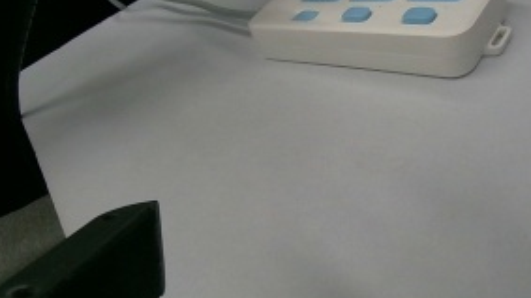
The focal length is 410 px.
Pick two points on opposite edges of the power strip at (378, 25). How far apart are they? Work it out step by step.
True size ≈ 16.4 cm
Endpoints: (252, 30), (501, 21)
Size in pixels = √((501 − 252)² + (30 − 21)²) = 249 px
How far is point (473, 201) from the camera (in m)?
0.18
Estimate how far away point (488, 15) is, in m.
0.22
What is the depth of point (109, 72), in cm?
41.0
